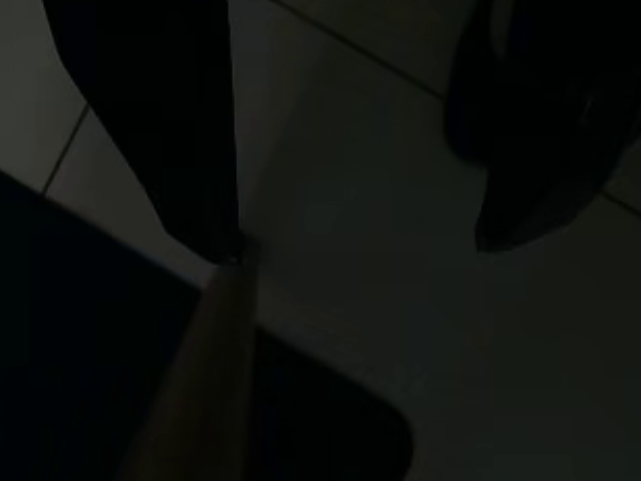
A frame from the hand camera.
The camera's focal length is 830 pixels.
**Question:** Where along the depth axis is the point at x=276, y=324, counting from the camera? Give it in centimeters. Number only.
**Answer:** 69.5

**Question:** The point at x=471, y=448 and the point at x=276, y=324: distance? Give it in centimeters. Number only.
**Answer:** 19.5

**Question:** What's the distance from my viewpoint to the point at x=297, y=88? Give it in centimeters. Number only.
**Answer:** 69.2

